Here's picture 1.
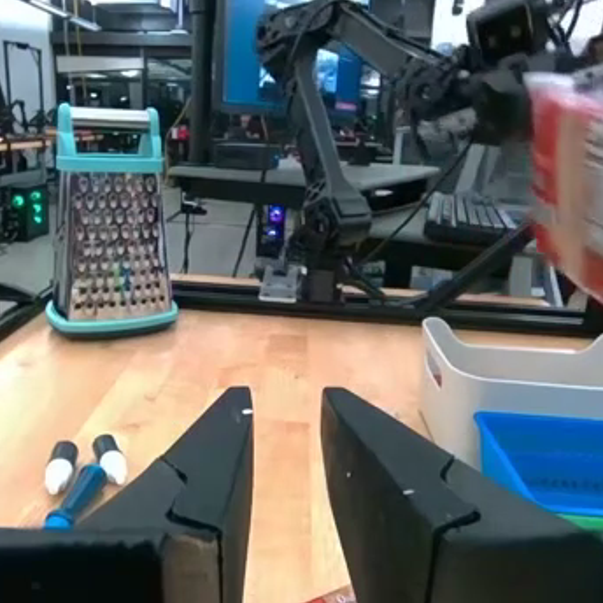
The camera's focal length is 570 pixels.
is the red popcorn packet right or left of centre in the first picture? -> Right.
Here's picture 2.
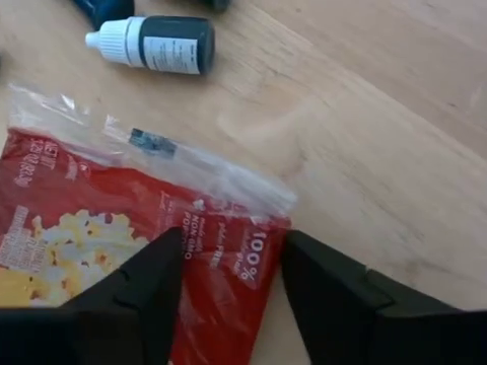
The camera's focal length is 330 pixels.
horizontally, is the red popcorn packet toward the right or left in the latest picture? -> Left.
